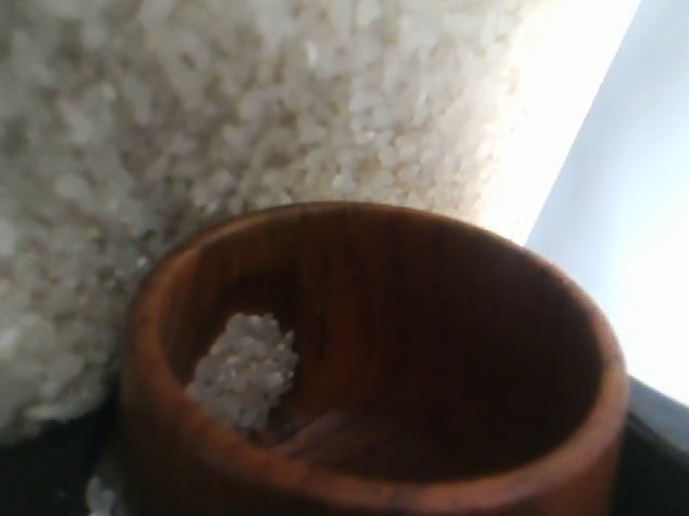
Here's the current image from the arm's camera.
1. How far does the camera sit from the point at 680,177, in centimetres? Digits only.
34.2
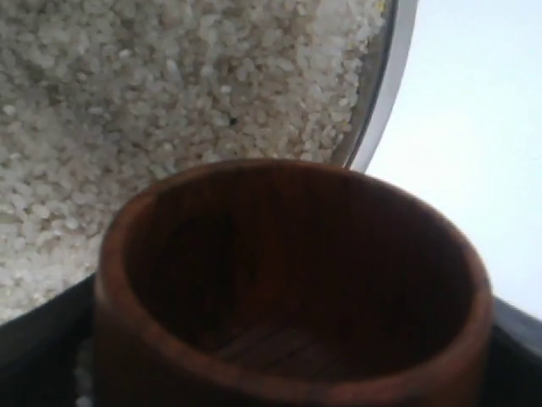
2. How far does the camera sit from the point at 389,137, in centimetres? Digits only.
18.5
